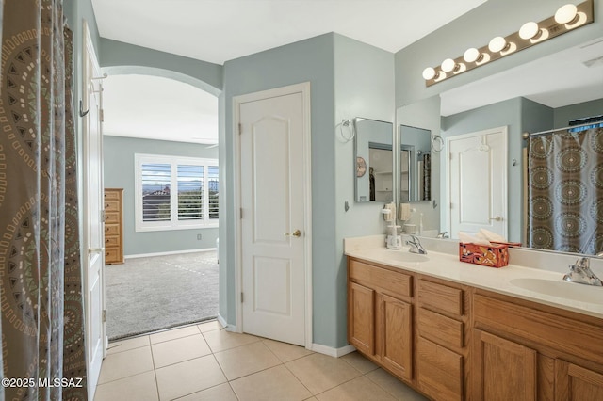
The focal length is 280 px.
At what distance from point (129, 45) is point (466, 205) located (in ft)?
10.1

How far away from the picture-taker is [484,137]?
6.49 ft

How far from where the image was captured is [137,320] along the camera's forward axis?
2.99 m

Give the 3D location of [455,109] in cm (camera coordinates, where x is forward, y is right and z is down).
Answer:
(215, 117, -69)

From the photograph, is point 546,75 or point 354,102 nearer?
point 546,75

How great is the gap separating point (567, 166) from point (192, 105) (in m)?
4.22

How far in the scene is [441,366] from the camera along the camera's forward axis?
5.25ft

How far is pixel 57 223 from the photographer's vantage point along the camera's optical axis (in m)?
0.93

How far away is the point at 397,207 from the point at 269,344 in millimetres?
1675

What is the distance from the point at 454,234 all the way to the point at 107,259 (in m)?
6.01

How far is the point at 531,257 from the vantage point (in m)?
1.72

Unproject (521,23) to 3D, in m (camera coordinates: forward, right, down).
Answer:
(1.77, 1.37, -1.11)

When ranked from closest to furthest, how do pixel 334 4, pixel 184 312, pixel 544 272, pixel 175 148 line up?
pixel 544 272 → pixel 334 4 → pixel 184 312 → pixel 175 148

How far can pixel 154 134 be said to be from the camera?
19.3ft

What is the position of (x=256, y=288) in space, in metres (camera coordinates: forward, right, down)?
(2.65, -0.42, 0.82)

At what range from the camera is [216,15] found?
82.2 inches

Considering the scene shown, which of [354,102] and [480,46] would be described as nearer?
[480,46]

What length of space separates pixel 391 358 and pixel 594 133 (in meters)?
1.77

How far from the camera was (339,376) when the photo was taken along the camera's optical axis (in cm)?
204

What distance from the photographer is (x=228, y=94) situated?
2756mm

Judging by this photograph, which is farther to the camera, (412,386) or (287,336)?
(287,336)

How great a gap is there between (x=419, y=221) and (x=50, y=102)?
245cm

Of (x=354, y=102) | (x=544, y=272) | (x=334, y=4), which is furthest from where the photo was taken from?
(x=354, y=102)
